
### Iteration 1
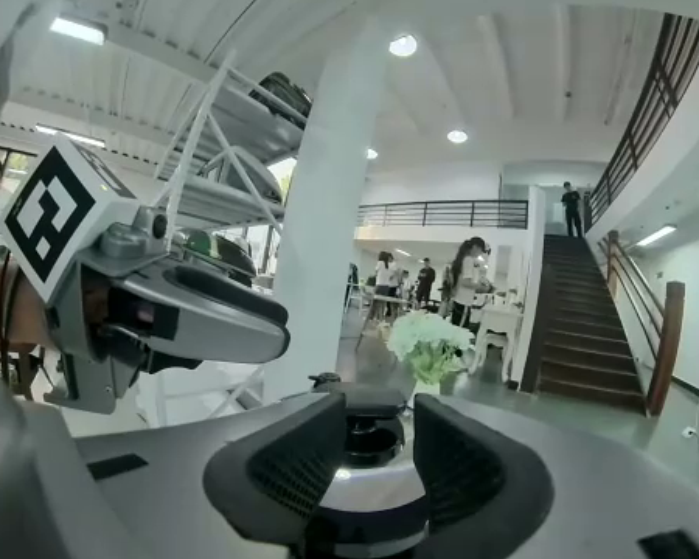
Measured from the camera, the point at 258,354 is 0.12 metres away.
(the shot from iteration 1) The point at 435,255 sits 6.52 metres from the camera.
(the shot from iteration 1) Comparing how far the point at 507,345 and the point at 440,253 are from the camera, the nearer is the point at 507,345.

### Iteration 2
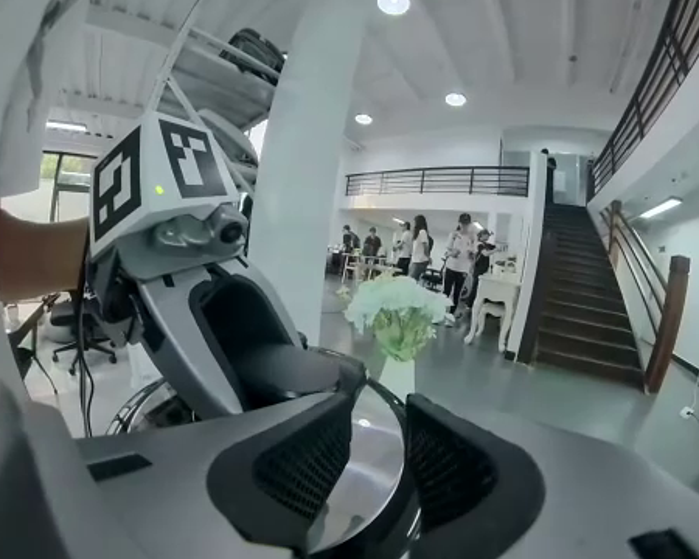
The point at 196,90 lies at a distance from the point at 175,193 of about 1.37 metres.
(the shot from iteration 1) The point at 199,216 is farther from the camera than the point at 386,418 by 1.33 metres.
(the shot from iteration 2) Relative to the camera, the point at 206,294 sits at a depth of 0.15 metres.
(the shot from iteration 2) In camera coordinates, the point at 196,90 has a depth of 0.90 metres.
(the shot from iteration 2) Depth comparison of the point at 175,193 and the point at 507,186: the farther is the point at 507,186.
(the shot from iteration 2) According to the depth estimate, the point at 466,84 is 5.01 metres from the camera.
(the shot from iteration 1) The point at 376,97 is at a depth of 1.06 metres.
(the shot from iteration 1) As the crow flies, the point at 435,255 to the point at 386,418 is 6.81 metres.
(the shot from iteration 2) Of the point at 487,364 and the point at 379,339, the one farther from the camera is the point at 487,364.
